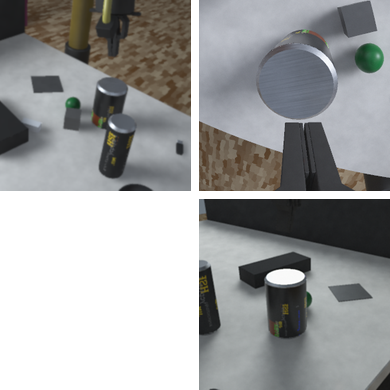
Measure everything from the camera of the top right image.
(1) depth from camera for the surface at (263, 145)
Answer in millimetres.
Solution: 346 millimetres
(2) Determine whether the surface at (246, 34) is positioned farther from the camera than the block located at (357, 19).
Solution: Yes
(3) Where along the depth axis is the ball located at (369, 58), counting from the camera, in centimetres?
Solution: 21.5 centimetres
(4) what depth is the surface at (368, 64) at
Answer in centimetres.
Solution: 21.9 centimetres
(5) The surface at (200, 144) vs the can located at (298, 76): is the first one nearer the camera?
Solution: No
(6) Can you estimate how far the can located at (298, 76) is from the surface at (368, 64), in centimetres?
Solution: 10.8 centimetres
